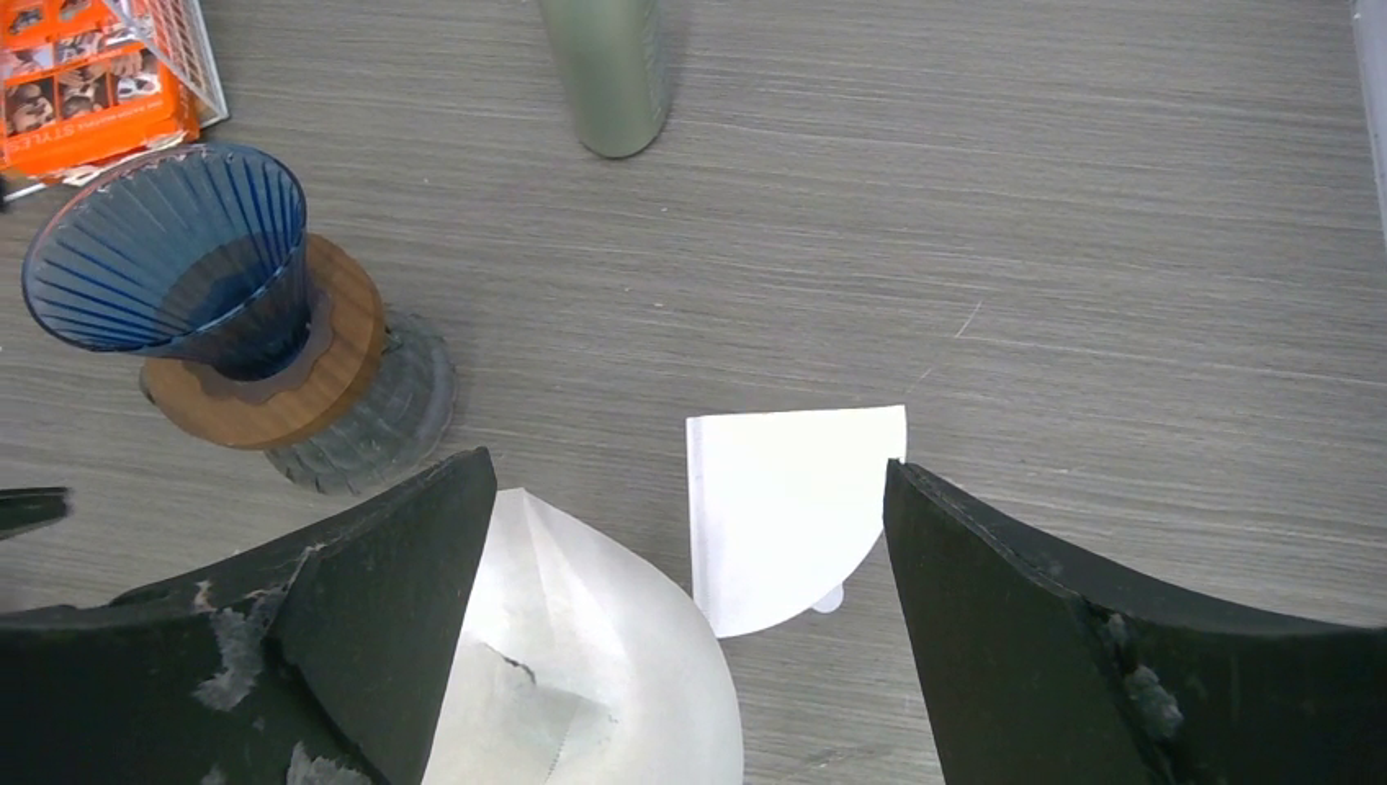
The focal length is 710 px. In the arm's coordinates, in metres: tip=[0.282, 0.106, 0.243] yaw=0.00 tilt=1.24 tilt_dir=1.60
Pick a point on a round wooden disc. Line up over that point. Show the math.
Round wooden disc: pixel (237, 424)
Where the gripper would land: (722, 581)
Error right in the picture ~ -0.195 m
Error up in the picture ~ 0.051 m
Picture right, in the arm's axes = (cos(yaw), sin(yaw)) = (cos(0.00), sin(0.00)) = (1.000, 0.000)
Picture up, in the arm's axes = (-sin(yaw), cos(yaw)) = (0.000, 1.000)
Move = error right * picture right + error up * picture up = -0.195 * (1.000, 0.000) + 0.051 * (0.000, 1.000) = (-0.195, 0.051) m
Goal = tip + move = (0.282, 0.106) + (-0.195, 0.051) = (0.087, 0.157) m
Distance to move = sqrt((-0.195)**2 + 0.051**2) = 0.202 m
Already lined up (within 0.02 m)? 0.202 >= 0.02, so no
